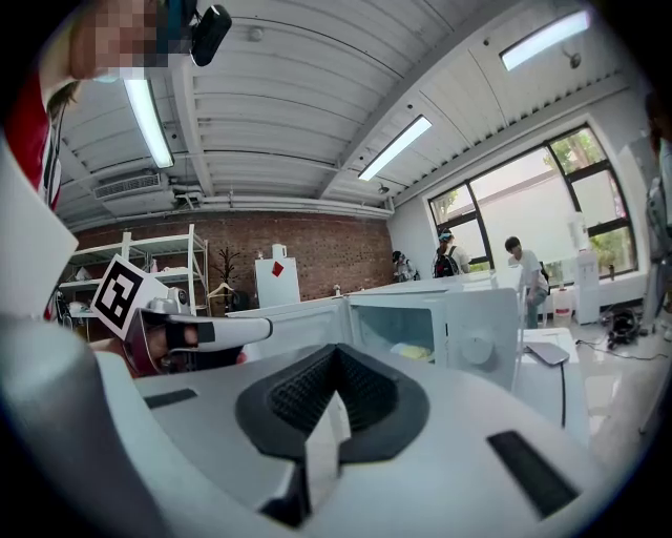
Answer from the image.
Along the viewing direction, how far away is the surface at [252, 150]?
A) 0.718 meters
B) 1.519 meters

B)

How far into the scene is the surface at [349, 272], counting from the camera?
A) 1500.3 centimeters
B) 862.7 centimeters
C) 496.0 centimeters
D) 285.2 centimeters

D)

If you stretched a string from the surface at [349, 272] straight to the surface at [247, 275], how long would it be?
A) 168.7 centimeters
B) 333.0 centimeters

A)

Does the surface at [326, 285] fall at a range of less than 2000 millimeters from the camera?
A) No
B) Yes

A)

